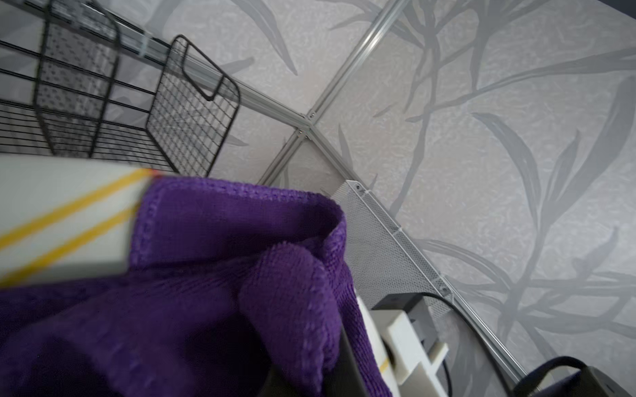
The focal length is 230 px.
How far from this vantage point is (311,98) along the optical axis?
675 millimetres

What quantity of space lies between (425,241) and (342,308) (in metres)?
0.580

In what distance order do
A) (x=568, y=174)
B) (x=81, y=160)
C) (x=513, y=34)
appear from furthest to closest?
(x=513, y=34) → (x=568, y=174) → (x=81, y=160)

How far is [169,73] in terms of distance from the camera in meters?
0.351

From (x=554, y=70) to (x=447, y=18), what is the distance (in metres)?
0.253

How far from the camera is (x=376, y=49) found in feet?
2.114

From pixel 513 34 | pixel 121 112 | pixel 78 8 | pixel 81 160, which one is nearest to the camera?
pixel 81 160

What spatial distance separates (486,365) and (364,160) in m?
0.547

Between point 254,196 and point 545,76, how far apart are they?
67.7cm

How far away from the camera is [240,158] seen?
0.671m

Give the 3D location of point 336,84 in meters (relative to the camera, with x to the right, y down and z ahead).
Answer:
(0.053, -0.316, 0.677)

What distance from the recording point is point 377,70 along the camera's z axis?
64.5 centimetres

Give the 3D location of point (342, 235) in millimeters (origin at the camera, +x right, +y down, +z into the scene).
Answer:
(10, 14, 92)

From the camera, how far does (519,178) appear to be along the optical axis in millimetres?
508

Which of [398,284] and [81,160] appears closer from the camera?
[81,160]

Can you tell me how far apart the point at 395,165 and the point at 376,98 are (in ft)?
0.612

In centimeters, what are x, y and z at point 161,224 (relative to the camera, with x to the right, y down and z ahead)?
(-5.0, 0.8, 7.2)

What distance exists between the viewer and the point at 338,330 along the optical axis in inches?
2.52

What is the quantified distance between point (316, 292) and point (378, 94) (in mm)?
676

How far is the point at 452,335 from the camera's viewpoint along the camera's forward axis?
56.9 centimetres

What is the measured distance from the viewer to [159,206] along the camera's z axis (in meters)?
0.070

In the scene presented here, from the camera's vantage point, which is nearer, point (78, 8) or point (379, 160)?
point (78, 8)

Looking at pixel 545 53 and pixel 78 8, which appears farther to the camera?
pixel 545 53
